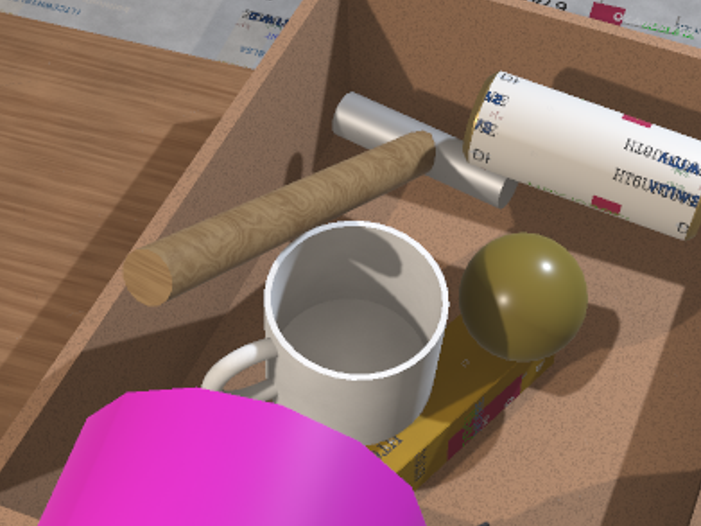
> For this image, determine the depth of point (432, 219).
84.5 cm
> I'd like the distance from the camera to the mug seen at (348, 325).
73.2 cm
> camera to the hammer seen at (312, 200) distance pls
67.3 cm
> Compared with point (590, 225), is point (484, 315) farther from the camera?
no
> Point (560, 228) is further than the ball seen at (522, 297) by how much?
15.4 cm
> Where along the depth axis is point (382, 408), counting from the camera?
66.7 cm
> Estimate depth: point (181, 223).
70.9 cm
